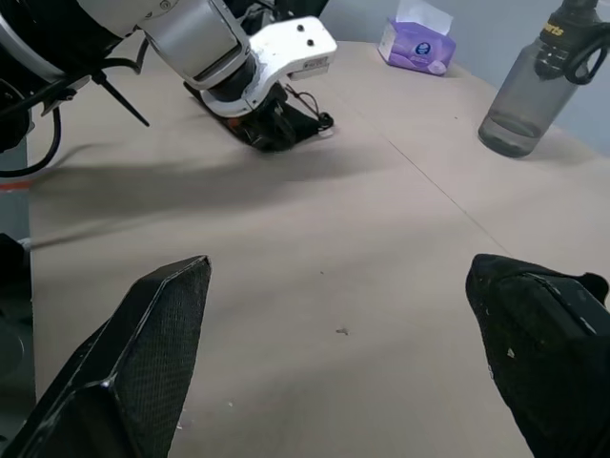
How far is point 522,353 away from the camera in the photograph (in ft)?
0.237

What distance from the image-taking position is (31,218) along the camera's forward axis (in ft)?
0.918

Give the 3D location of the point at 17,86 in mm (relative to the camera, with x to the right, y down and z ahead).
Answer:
(-182, -92, 237)

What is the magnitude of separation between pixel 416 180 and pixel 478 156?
14.7 centimetres

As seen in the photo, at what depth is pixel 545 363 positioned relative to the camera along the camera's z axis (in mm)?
66

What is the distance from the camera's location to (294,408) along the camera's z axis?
0.691 ft

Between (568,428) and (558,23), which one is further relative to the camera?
(558,23)

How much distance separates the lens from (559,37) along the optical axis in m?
0.440

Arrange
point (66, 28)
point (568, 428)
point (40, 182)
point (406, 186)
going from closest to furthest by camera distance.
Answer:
point (568, 428)
point (66, 28)
point (40, 182)
point (406, 186)

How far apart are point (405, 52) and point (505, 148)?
0.285 meters

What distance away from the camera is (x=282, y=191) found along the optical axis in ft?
1.186

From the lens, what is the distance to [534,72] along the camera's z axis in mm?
472

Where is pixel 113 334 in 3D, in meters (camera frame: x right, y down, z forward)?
(-0.031, 0.017, 0.062)

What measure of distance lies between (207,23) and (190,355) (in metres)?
0.250

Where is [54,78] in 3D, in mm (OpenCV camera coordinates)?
(-161, -99, 242)

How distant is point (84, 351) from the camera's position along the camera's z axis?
60mm

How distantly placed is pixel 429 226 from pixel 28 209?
350mm

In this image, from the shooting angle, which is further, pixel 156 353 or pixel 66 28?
pixel 66 28

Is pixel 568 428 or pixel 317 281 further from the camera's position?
pixel 317 281

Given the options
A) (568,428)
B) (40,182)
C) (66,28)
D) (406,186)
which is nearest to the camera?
(568,428)

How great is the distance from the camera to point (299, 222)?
333 mm

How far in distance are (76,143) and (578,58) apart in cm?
55.9
